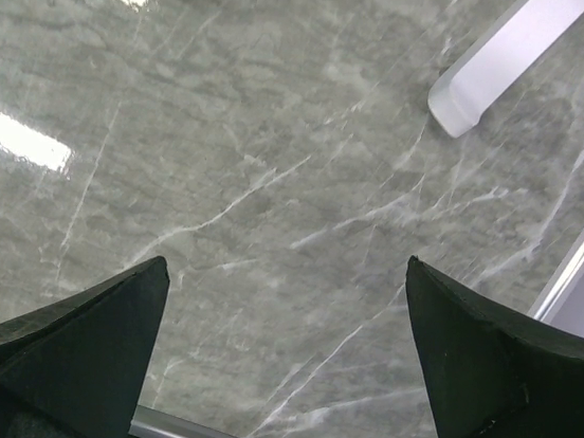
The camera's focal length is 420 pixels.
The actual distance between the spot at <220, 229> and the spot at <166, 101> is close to 0.08 meters.
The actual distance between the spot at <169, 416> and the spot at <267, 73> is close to 0.23 meters.
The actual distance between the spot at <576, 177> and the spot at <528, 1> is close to 0.13 meters.
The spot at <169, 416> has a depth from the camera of 0.28 meters.
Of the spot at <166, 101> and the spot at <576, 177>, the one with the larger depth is the spot at <576, 177>.
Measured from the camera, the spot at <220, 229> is 0.25 meters away.
